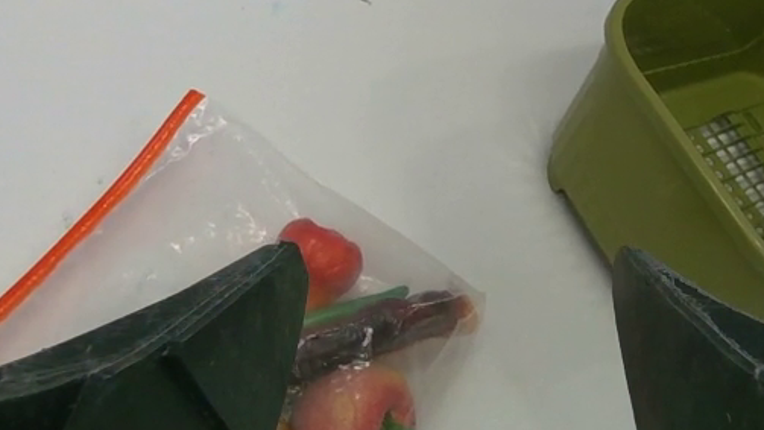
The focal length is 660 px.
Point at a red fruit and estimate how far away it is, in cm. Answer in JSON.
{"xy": [353, 411], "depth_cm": 36.2}
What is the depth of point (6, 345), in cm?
38.0
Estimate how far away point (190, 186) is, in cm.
47.1
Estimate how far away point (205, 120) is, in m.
0.504
